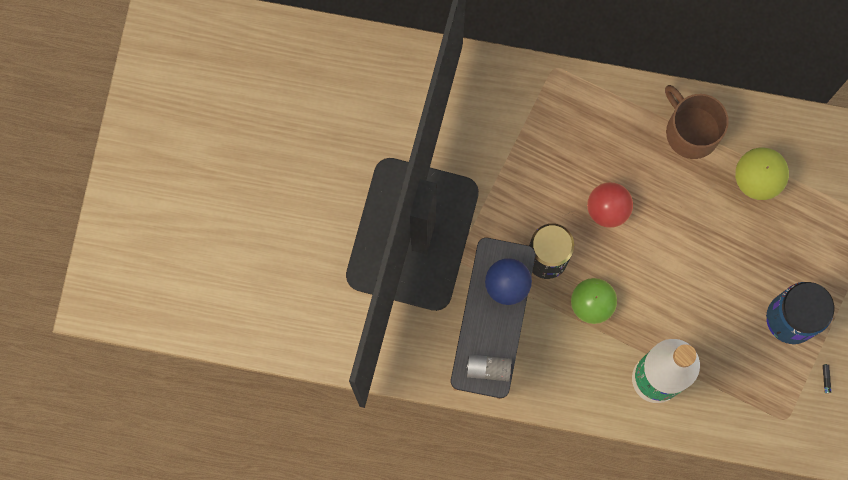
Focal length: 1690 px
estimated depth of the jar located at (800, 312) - 2.52 m.
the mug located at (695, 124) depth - 2.69 m.
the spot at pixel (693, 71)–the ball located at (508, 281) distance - 1.15 m.
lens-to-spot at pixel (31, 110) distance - 3.51 m.
